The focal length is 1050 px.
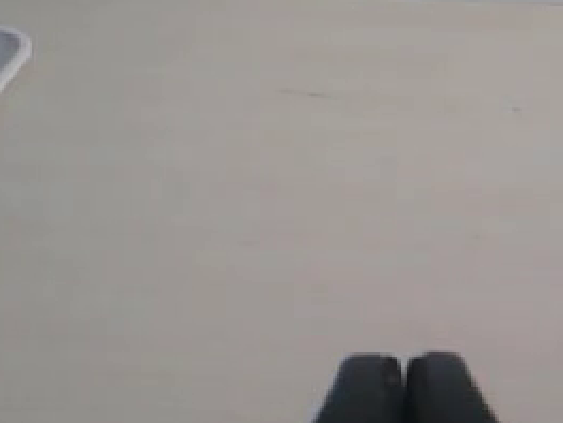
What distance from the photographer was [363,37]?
0.631m

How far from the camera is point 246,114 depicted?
557 millimetres

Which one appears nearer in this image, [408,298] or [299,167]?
[408,298]

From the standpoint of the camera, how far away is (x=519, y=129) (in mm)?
543

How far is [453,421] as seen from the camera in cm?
9.9

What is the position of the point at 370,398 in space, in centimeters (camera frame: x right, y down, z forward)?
(0.9, 1.8, 10.4)

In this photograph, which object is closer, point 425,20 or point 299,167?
point 299,167

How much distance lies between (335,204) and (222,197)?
0.053 metres

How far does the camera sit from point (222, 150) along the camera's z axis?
0.528m

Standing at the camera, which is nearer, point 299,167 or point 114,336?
point 114,336

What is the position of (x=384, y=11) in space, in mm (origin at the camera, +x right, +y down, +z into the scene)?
(65, -127, 659)

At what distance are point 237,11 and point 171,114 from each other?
0.421 ft

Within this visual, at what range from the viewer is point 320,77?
589 mm

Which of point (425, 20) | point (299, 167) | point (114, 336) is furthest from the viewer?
point (425, 20)

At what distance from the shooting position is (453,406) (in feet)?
0.334

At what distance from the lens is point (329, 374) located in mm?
401

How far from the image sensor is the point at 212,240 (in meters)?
0.470

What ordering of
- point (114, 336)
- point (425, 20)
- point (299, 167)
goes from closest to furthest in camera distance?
1. point (114, 336)
2. point (299, 167)
3. point (425, 20)

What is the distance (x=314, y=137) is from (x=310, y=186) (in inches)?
1.72

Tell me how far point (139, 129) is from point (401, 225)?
0.152 meters

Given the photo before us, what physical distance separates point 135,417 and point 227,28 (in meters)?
0.311

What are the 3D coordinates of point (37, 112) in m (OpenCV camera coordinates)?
(-0.125, -0.052, 0.559)

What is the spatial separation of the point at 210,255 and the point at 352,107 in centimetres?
14.3
